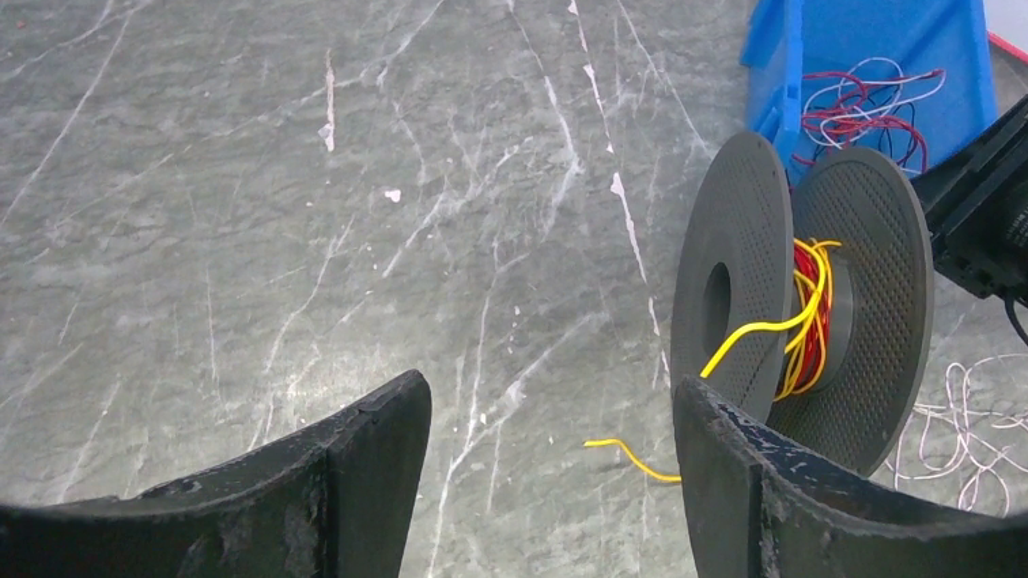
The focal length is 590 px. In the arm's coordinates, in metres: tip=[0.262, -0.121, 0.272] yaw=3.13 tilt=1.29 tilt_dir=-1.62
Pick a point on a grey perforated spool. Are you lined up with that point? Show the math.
Grey perforated spool: at (734, 271)
Where the gripper would land if it went straight down: (517, 492)
Error right in the picture ≈ 0.103 m
Error up in the picture ≈ 0.097 m
Picture right, in the arm's axes = (cos(yaw), sin(yaw)) = (cos(3.13), sin(3.13)) = (-1.000, 0.012)
Picture up, in the arm's axes = (-sin(yaw), cos(yaw)) = (-0.012, -1.000)
Move = error right * picture right + error up * picture up = 0.103 * (-1.000, 0.012) + 0.097 * (-0.012, -1.000) = (-0.104, -0.096) m
New position = tip + move = (0.262, -0.121) + (-0.104, -0.096) = (0.158, -0.217) m
Length of the move = sqrt((-0.104)^2 + (-0.096)^2) = 0.142 m
Lined up (within 0.02 m)? 0.142 >= 0.02, so no
